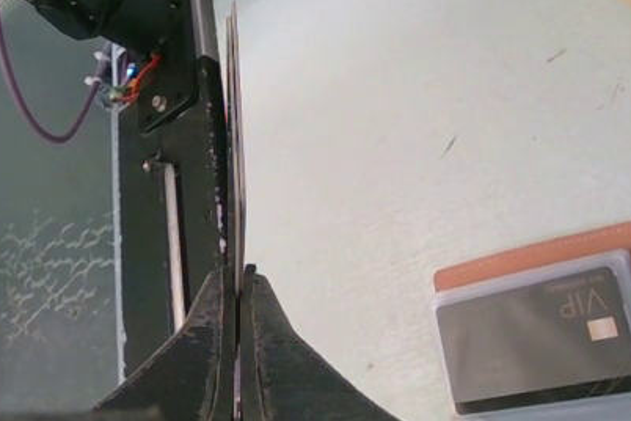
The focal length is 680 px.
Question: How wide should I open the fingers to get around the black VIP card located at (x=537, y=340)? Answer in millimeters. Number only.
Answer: 53

